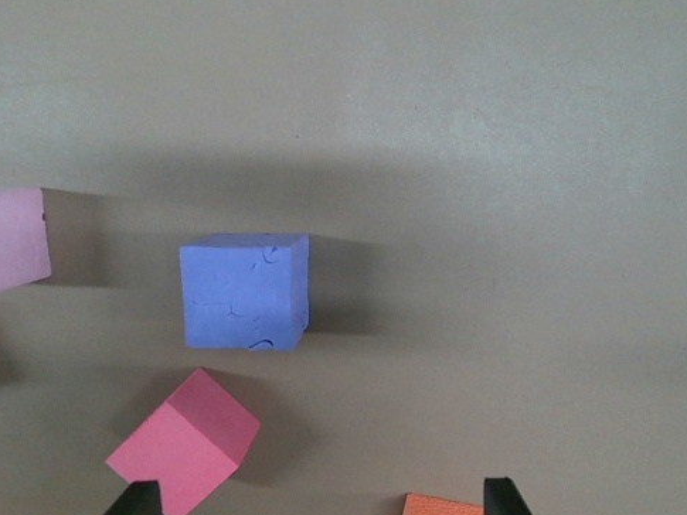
Give the depth of the surface at [680, 333] relative to the camera.
(A) 16.6cm (B) 34.5cm
Answer: B
depth of the surface at [502, 214]
(A) 3.4cm (B) 7.4cm (C) 34.3cm (D) 15.9cm
Answer: C
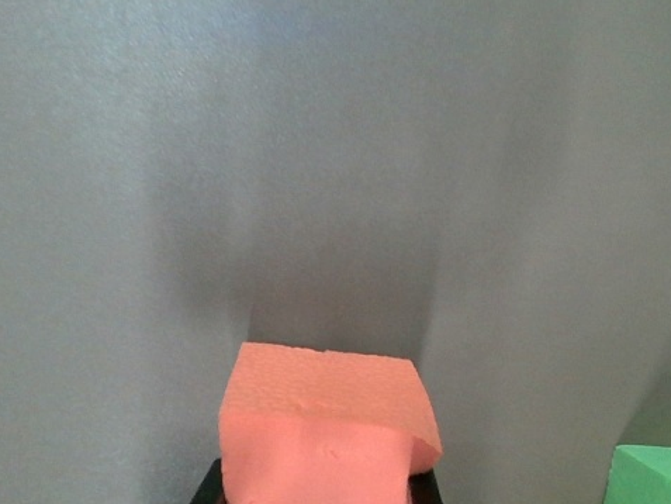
Give the depth of the surface at [583, 86] relative to the camera.
(A) 41.9cm (B) 10.1cm (C) 20.5cm (D) 85.5cm
Answer: C
depth of the surface at [401, 232]
(A) 11.7cm (B) 20.2cm
Answer: B
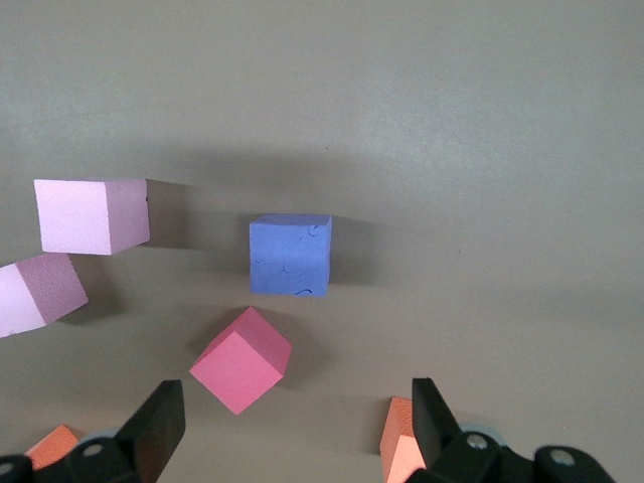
Give the depth of the surface at [515, 344] relative to the camera.
(A) 37.8cm (B) 82.3cm
Answer: A
depth of the surface at [389, 445]
(A) 36.9cm (B) 71.7cm (C) 139.3cm
Answer: A
